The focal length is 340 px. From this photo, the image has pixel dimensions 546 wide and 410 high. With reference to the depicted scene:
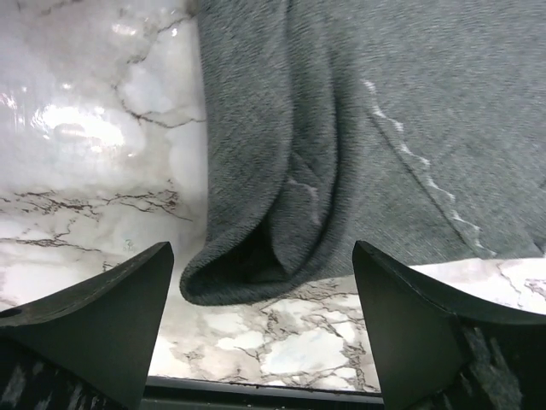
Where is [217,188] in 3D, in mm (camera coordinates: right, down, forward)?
(-23, -8, 137)

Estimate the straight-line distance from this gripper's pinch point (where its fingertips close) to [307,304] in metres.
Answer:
0.065

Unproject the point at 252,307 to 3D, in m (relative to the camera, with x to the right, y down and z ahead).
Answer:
(-0.013, 0.057, 0.190)

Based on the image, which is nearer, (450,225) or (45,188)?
(45,188)

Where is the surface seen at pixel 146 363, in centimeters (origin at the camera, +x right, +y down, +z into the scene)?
(-4.6, 5.6, 11.9)

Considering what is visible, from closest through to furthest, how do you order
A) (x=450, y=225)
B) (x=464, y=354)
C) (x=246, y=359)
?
(x=464, y=354)
(x=450, y=225)
(x=246, y=359)

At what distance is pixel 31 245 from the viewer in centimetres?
15.0

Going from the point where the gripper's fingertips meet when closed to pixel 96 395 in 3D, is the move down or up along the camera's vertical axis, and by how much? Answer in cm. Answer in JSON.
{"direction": "down", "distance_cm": 3.0}

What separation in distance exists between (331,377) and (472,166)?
162mm

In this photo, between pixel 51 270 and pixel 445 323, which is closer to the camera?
pixel 445 323

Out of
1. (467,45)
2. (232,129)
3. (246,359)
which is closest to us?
(232,129)

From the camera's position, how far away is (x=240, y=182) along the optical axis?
0.442 feet

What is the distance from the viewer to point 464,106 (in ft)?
0.537

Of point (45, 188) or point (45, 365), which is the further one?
point (45, 188)

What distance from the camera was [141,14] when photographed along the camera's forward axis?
12.3 centimetres

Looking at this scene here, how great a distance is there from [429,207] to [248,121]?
0.105 meters

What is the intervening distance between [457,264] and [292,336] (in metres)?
0.112

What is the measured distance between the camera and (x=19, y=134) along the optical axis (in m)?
0.131

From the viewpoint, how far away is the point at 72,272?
16.0 cm

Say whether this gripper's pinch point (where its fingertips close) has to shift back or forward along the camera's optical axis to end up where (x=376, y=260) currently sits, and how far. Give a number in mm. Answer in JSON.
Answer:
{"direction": "back", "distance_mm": 29}

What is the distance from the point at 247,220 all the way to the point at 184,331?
0.306ft

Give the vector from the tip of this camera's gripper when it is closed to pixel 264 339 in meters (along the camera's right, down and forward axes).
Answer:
(0.000, 0.060, 0.052)

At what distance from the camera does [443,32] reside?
5.77 inches

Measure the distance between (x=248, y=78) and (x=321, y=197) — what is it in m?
0.055

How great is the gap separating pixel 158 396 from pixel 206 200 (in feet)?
0.439

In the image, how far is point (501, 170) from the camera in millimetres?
180

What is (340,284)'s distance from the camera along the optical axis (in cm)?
19.5
